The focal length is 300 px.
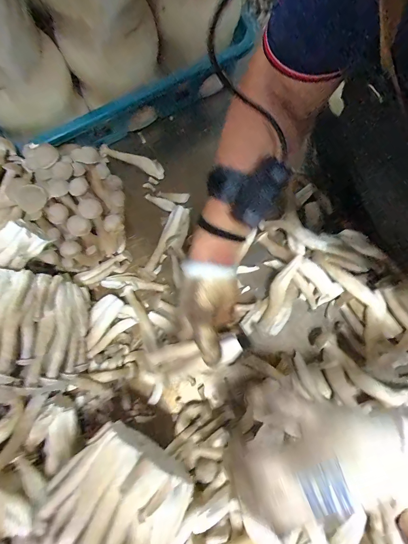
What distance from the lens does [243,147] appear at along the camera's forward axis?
0.31 m

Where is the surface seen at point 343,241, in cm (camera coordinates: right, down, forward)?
(20.4, -4.5, 43.3)

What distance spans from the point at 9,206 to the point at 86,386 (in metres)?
0.25

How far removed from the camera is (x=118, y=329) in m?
0.42

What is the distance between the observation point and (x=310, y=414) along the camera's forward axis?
251mm

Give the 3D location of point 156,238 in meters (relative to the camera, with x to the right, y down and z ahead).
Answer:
(-0.078, -0.055, 0.482)

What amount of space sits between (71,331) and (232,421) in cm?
23.8

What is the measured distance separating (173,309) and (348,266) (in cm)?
26.7

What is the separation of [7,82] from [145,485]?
0.45 metres

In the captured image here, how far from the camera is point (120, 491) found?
0.26m

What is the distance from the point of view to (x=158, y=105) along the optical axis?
0.48 meters

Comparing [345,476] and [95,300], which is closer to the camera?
[345,476]

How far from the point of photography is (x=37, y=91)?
370 millimetres

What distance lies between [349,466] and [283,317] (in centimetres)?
22.3

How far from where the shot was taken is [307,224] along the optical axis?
0.49 m

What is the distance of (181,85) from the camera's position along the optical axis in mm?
472

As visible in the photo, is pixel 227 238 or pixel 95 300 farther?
pixel 95 300

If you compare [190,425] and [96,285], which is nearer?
[190,425]

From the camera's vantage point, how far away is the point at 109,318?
0.42 m

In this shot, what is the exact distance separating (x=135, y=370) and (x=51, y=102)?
0.38 metres

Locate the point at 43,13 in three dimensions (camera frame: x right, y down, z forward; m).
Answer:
(-0.164, -0.266, 0.304)

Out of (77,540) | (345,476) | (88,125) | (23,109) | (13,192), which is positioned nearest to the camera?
(345,476)

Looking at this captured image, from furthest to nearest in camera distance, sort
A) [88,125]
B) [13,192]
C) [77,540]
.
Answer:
[88,125] > [13,192] > [77,540]
